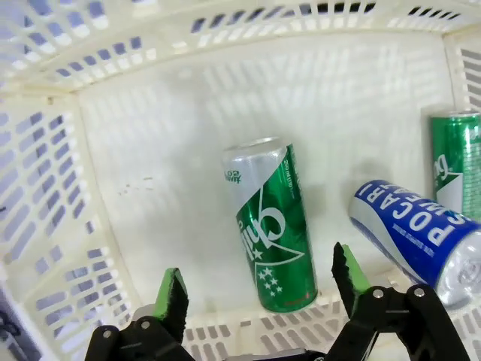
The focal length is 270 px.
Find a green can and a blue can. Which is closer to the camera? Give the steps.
Green can: pixel (270, 226), depth ≈ 18.0 cm
Blue can: pixel (413, 237), depth ≈ 13.5 cm
Comparison: 13.5 < 18.0
Closer to the camera: blue can
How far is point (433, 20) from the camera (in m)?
0.152
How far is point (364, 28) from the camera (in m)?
0.186
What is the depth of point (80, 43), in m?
0.113
